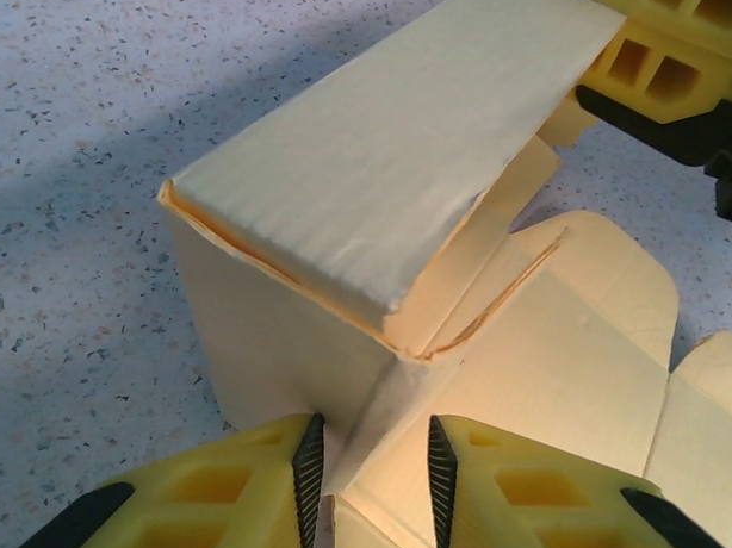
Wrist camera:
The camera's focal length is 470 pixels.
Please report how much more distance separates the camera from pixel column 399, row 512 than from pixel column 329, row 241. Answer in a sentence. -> The distance from the camera to pixel column 399, row 512 exceeds that to pixel column 329, row 241 by 8.9 cm.
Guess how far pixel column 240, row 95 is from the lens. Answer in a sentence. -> Pixel column 240, row 95 lies at roughly 20.0 cm from the camera.
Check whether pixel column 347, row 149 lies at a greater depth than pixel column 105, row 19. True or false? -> false
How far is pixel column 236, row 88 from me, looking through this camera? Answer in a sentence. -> As far as I can tell, pixel column 236, row 88 is 20.1 cm from the camera.
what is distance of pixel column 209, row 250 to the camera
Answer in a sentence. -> Looking through the camera, pixel column 209, row 250 is about 7.0 cm away.
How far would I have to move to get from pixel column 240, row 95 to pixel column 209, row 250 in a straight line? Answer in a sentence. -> The real-world distance between pixel column 240, row 95 and pixel column 209, row 250 is approximately 15.2 cm.
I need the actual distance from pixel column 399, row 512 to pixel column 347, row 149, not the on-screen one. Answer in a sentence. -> The direct distance between pixel column 399, row 512 and pixel column 347, row 149 works out to 12.7 cm.
